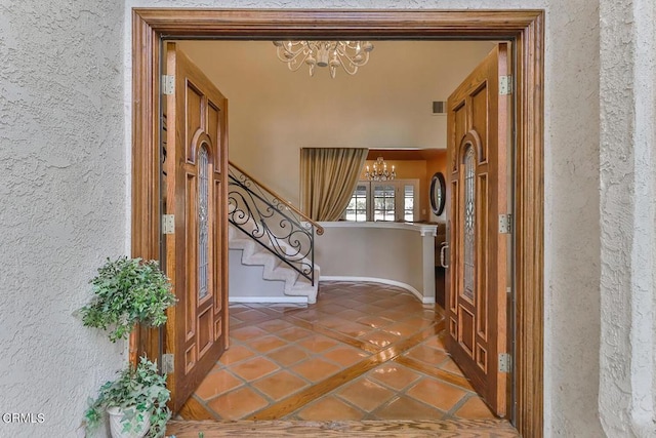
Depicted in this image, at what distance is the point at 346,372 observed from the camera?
2.42 meters

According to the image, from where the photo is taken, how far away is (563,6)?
1467 millimetres

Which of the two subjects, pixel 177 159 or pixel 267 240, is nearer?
pixel 177 159

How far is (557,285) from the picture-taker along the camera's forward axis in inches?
59.5

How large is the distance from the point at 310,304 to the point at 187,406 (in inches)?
92.8

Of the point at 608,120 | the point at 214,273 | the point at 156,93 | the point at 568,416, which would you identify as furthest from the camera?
the point at 214,273

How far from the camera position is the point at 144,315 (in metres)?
1.32

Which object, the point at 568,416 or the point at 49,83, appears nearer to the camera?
the point at 49,83

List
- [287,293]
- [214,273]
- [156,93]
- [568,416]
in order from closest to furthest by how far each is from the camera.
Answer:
[568,416]
[156,93]
[214,273]
[287,293]

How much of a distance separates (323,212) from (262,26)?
4587mm

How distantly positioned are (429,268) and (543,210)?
2715 millimetres

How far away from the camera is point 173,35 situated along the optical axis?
165 centimetres

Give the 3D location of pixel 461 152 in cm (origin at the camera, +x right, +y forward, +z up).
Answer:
(97, 240, 48)

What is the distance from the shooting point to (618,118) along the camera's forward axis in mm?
1057

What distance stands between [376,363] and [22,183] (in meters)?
2.37

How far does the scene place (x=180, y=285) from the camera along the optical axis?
185 cm

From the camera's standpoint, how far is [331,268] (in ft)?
18.6

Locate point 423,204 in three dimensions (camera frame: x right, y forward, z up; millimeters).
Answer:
(2477, 8602, 371)

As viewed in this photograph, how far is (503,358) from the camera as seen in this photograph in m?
1.78

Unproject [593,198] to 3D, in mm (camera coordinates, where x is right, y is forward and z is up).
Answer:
(1012, 1266, 78)

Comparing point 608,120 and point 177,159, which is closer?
point 608,120

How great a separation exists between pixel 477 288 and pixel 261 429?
150 centimetres

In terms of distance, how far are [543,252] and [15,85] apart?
2.12 m
